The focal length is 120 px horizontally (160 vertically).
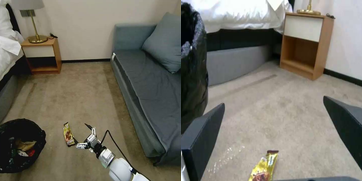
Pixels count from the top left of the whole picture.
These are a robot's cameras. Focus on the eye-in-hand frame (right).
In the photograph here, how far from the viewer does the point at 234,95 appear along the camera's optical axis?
0.802m

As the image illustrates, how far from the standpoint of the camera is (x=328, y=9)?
4.241 feet

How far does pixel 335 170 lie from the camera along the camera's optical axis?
0.470 metres

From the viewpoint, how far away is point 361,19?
3.777 feet

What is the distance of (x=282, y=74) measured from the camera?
4.046 ft

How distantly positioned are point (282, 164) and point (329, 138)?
0.279m

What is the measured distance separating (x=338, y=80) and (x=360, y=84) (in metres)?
0.198

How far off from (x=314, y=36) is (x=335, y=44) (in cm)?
35.2

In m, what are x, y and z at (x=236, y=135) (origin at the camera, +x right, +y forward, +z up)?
(-0.156, 0.532, -0.149)

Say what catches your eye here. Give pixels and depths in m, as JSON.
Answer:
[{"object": "wrapper", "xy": [265, 167], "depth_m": 0.421}]

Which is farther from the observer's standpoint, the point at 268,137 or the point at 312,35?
the point at 312,35

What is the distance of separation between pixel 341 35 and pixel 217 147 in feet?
4.400

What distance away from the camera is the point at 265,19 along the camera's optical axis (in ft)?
3.444

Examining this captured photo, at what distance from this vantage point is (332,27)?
1254 mm

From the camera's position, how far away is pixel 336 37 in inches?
51.13

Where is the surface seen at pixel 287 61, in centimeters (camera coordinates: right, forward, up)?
(17.0, 136.8, 23.7)

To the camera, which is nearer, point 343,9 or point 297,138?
point 297,138

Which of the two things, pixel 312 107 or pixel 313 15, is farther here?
pixel 313 15
